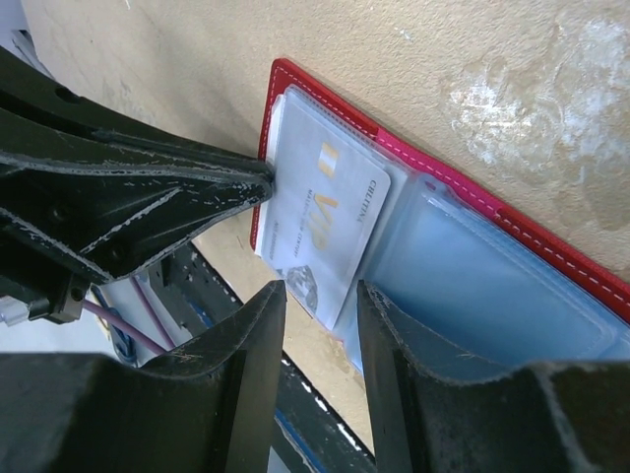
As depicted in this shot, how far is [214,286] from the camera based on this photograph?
0.938 ft

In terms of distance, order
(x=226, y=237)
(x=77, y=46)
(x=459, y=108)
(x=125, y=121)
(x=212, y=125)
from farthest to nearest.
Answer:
(x=77, y=46), (x=226, y=237), (x=212, y=125), (x=125, y=121), (x=459, y=108)

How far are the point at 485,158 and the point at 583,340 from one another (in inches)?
2.04

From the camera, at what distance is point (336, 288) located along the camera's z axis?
0.160 m

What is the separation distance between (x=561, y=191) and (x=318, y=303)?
0.356 ft

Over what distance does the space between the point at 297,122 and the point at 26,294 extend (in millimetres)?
124

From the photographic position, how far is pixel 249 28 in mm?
156

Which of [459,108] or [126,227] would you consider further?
[126,227]

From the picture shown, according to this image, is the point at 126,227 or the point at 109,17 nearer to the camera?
the point at 126,227

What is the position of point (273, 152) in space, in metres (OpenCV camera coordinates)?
(-0.021, -0.038, 0.162)

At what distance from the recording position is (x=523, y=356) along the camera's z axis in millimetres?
107

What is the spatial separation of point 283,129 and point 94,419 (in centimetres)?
13.2

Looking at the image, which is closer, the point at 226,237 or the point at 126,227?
the point at 126,227

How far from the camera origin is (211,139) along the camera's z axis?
21.2cm

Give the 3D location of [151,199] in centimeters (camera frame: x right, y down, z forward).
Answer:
(-6.8, -1.7, 15.4)

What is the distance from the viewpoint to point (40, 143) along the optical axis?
0.123 meters

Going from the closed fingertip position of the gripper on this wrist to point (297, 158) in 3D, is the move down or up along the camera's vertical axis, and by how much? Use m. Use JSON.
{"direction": "up", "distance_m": 0.051}

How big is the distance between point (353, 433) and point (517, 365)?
8.09 inches

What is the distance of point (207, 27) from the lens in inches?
6.97

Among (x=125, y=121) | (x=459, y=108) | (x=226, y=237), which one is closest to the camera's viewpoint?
(x=459, y=108)

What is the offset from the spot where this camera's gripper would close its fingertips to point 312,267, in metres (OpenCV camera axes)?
(-0.003, -0.007, 0.020)

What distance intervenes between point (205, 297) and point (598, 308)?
0.269 m

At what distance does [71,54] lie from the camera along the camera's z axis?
1.139 feet

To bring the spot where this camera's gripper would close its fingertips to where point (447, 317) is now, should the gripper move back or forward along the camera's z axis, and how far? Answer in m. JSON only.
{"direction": "back", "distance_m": 0.029}

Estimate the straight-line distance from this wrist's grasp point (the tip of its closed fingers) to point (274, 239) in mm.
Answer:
47

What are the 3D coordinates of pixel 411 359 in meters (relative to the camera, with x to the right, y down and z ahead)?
(0.017, 0.022, 0.074)

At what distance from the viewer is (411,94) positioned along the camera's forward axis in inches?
4.48
